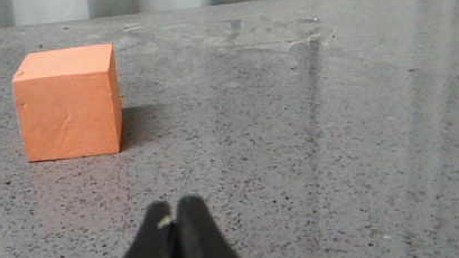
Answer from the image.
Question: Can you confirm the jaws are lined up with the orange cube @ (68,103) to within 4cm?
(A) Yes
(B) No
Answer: B

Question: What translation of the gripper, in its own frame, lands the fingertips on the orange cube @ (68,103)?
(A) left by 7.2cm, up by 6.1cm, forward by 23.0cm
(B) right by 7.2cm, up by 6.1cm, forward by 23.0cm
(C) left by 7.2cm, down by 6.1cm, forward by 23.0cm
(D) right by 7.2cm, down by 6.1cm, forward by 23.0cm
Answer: C

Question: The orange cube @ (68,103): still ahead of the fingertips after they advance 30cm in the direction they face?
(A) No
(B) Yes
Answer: A

